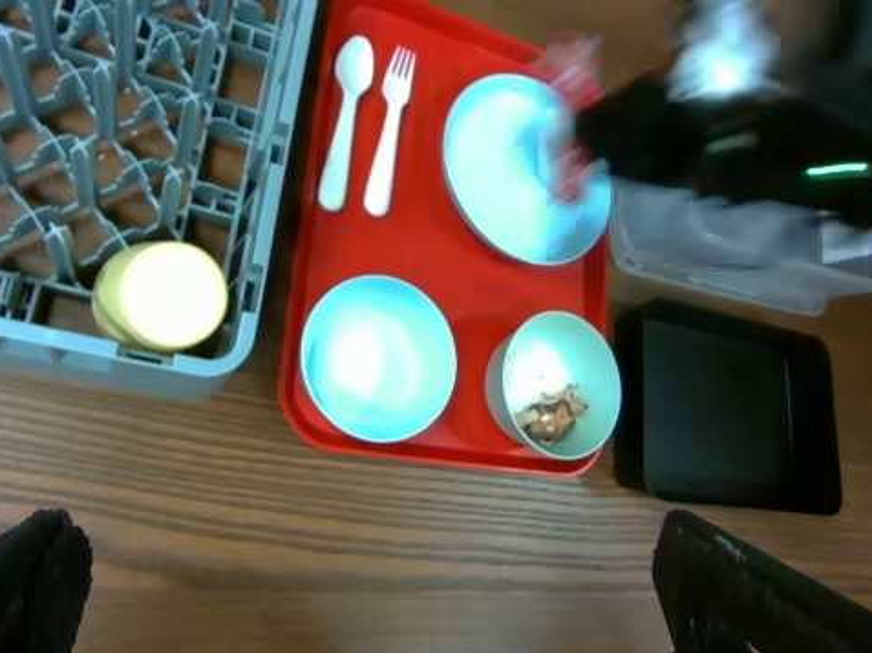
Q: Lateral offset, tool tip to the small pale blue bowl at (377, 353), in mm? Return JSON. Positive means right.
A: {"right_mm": 4}
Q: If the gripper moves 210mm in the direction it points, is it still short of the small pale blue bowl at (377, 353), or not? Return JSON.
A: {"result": true}
